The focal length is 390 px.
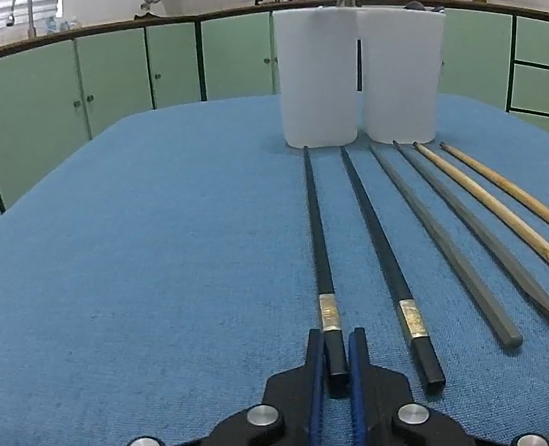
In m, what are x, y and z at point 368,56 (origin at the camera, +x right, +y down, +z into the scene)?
(0.076, -0.143, 0.299)

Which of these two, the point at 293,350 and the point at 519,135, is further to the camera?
the point at 519,135

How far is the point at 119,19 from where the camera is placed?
205.1 cm

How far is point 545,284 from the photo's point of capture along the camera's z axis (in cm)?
14.2

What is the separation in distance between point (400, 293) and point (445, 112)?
0.38 metres

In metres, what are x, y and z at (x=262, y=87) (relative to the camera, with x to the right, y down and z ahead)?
(-0.080, -0.735, 2.008)

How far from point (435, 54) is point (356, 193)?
162 mm

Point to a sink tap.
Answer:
(30, 10)

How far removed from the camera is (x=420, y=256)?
17.5 centimetres

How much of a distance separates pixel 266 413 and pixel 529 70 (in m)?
1.86

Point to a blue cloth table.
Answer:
(116, 253)

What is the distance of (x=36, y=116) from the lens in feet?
4.04

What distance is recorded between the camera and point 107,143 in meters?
0.44

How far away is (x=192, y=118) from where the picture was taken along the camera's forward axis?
497mm

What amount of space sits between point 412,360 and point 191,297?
9.6 cm

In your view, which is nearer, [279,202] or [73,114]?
[279,202]

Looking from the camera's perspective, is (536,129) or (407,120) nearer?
(407,120)

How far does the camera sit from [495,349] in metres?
0.12

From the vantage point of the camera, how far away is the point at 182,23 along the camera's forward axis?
6.194 feet
